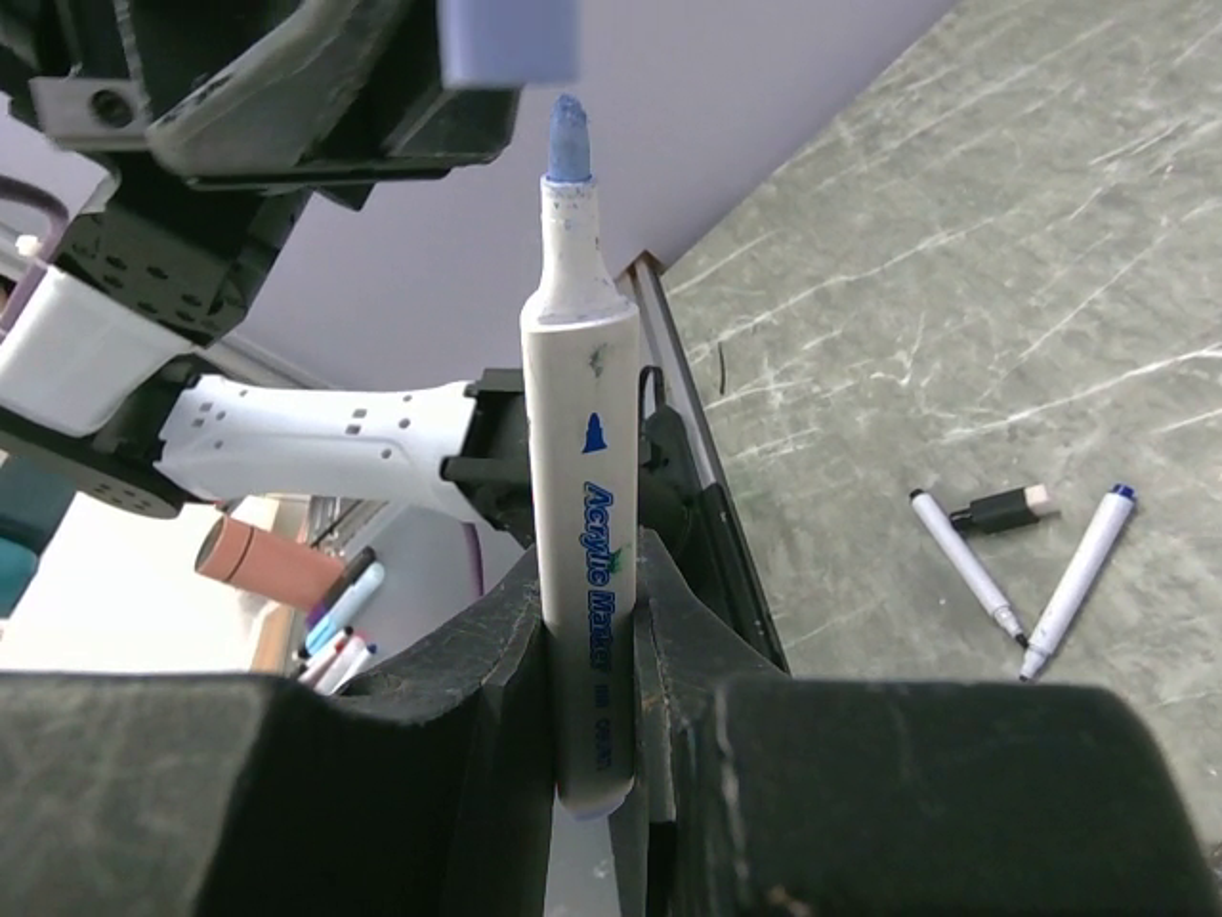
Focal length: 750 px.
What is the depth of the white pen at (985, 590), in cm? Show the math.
True size ~ 8.5 cm
Edge pixels: (913, 491), (1027, 647)
Size in pixels = sqrt((1027 - 913)**2 + (647 - 491)**2) = 193 px
Distance = focal length * true size / size in pixels = 750 * 8.5 / 193 = 33.0 cm
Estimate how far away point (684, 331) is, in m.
0.567
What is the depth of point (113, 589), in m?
2.166
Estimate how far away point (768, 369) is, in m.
0.478
